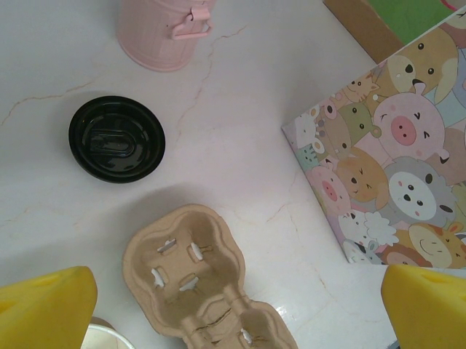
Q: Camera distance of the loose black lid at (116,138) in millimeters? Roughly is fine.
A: 294 mm
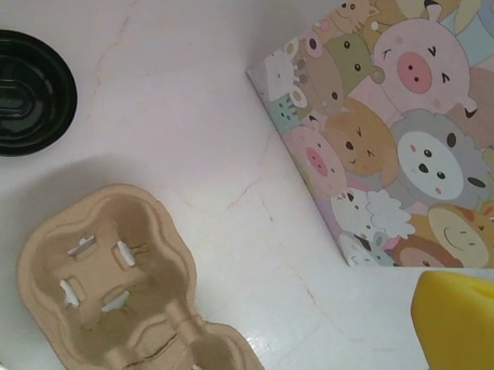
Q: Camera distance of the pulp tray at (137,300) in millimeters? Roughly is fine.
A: 298 mm
